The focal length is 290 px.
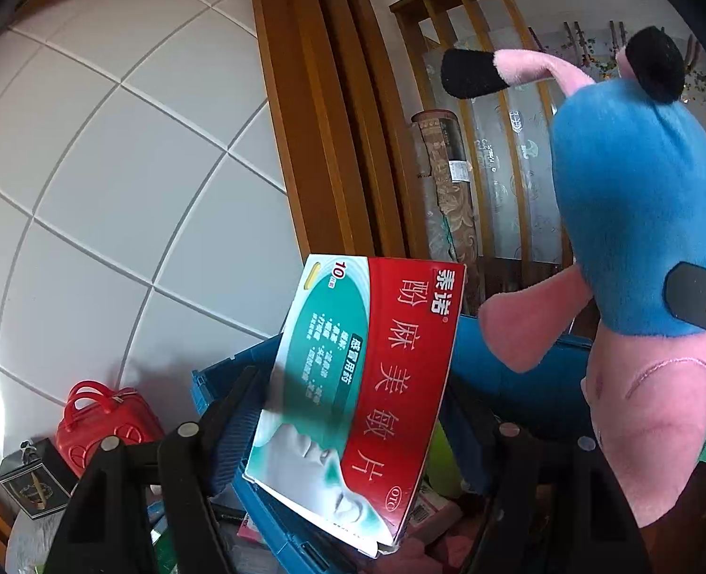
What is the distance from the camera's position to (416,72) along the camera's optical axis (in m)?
1.199

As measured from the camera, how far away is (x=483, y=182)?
4.109 feet

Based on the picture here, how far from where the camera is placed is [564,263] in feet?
3.566

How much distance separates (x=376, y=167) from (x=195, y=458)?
92.4 cm

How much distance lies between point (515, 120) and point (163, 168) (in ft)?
4.572

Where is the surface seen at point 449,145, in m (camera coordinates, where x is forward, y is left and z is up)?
(1.084, -0.414, 0.603)

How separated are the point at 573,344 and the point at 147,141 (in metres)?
0.980

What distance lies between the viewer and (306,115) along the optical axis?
2.385 ft

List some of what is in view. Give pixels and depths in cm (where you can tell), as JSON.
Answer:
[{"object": "white panelled wall", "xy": [111, 188], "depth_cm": 50.8}, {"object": "small dark gift box", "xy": [36, 477]}, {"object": "red toy suitcase", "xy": [106, 421]}, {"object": "blue plastic crate", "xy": [503, 378], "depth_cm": 40.1}]

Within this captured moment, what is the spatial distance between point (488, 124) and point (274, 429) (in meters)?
1.512

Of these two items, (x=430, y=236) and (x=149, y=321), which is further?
(x=430, y=236)

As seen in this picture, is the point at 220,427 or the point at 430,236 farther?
the point at 430,236

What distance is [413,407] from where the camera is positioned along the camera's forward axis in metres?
0.084

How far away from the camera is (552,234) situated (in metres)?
1.117

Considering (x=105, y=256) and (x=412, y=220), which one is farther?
(x=412, y=220)

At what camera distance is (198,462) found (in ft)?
0.202

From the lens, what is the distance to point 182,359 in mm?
684

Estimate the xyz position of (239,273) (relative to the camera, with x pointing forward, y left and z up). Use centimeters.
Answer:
(77.7, 32.1, 3.9)
